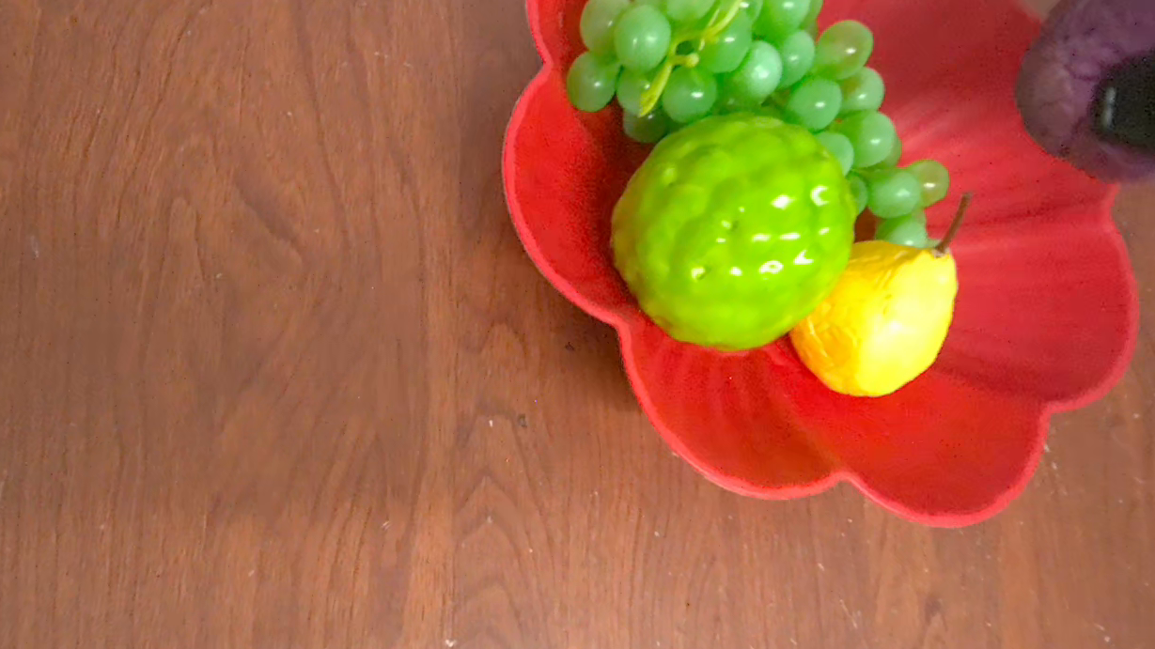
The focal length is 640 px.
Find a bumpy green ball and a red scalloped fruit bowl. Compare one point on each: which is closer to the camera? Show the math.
Bumpy green ball: pixel (733, 221), depth ≈ 20.1 cm
Red scalloped fruit bowl: pixel (940, 448), depth ≈ 23.3 cm
Depths: 20.1 < 23.3
Closer: bumpy green ball
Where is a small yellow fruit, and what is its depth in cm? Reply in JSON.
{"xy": [870, 334], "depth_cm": 22.9}
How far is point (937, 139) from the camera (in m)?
0.291
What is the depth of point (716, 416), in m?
0.233
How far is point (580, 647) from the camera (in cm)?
23.0
